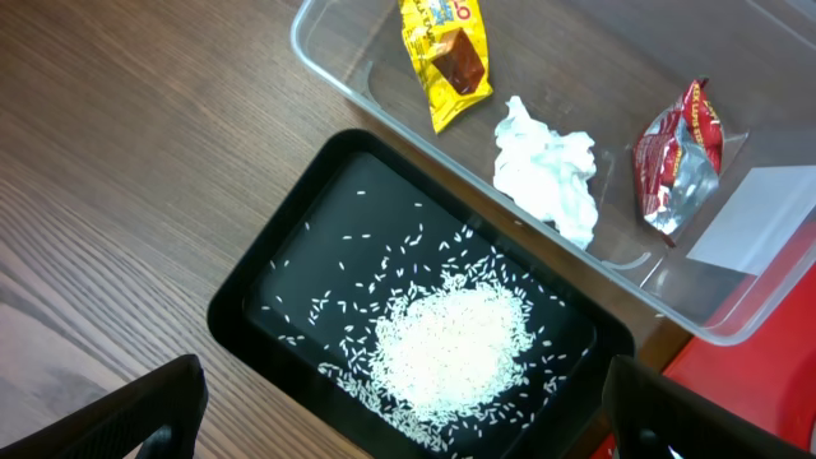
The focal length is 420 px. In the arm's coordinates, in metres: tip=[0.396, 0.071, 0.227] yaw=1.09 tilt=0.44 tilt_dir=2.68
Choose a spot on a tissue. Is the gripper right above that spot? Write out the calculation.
Tissue: at (545, 161)
Spot straight below the gripper: (409, 268)
Gap right in the picture: about 0.096 m
Gap up in the picture: about 0.082 m
Picture right, in the arm's axes = (cos(yaw), sin(yaw)) = (cos(1.09), sin(1.09)) = (0.462, 0.887)
Picture up, in the arm's axes = (-sin(yaw), cos(yaw)) = (-0.887, 0.462)
Move = gap right * picture right + gap up * picture up = 0.096 * (0.462, 0.887) + 0.082 * (-0.887, 0.462) = (-0.028, 0.123) m
Target = tip + move = (0.396, 0.071) + (-0.028, 0.123) = (0.368, 0.194) m
Distance to move = sqrt((-0.028)^2 + 0.123^2) = 0.126 m
Lined up (within 0.02 m)? 0.126 >= 0.02, so no
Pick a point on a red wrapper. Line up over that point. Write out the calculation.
Red wrapper: at (678, 148)
Spot straight below the gripper: (409, 268)
Gap right in the picture: about 0.181 m
Gap up in the picture: about 0.089 m
Picture right, in the arm's axes = (cos(yaw), sin(yaw)) = (cos(1.09), sin(1.09)) = (0.462, 0.887)
Picture up, in the arm's axes = (-sin(yaw), cos(yaw)) = (-0.887, 0.462)
Move = gap right * picture right + gap up * picture up = 0.181 * (0.462, 0.887) + 0.089 * (-0.887, 0.462) = (0.005, 0.202) m
Target = tip + move = (0.396, 0.071) + (0.005, 0.202) = (0.401, 0.273) m
Distance to move = sqrt(0.005^2 + 0.202^2) = 0.202 m
Already lined up (within 0.02 m)? 0.202 >= 0.02, so no
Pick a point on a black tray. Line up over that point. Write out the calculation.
Black tray: at (361, 195)
Spot straight below the gripper: (409, 268)
Gap right in the picture: about -0.039 m
Gap up in the picture: about 0.057 m
Picture right, in the arm's axes = (cos(yaw), sin(yaw)) = (cos(1.09), sin(1.09)) = (0.462, 0.887)
Picture up, in the arm's axes = (-sin(yaw), cos(yaw)) = (-0.887, 0.462)
Move = gap right * picture right + gap up * picture up = -0.039 * (0.462, 0.887) + 0.057 * (-0.887, 0.462) = (-0.069, -0.008) m
Target = tip + move = (0.396, 0.071) + (-0.069, -0.008) = (0.327, 0.063) m
Distance to move = sqrt((-0.069)^2 + (-0.008)^2) = 0.069 m
Already lined up (within 0.02 m)? 0.069 >= 0.02, so no
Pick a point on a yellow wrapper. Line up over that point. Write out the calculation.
Yellow wrapper: at (443, 26)
Spot straight below the gripper: (409, 268)
Gap right in the picture: about 0.020 m
Gap up in the picture: about 0.166 m
Picture right, in the arm's axes = (cos(yaw), sin(yaw)) = (cos(1.09), sin(1.09)) = (0.462, 0.887)
Picture up, in the arm's axes = (-sin(yaw), cos(yaw)) = (-0.887, 0.462)
Move = gap right * picture right + gap up * picture up = 0.020 * (0.462, 0.887) + 0.166 * (-0.887, 0.462) = (-0.138, 0.094) m
Target = tip + move = (0.396, 0.071) + (-0.138, 0.094) = (0.258, 0.165) m
Distance to move = sqrt((-0.138)^2 + 0.094^2) = 0.167 m
Already lined up (within 0.02 m)? 0.167 >= 0.02, so no
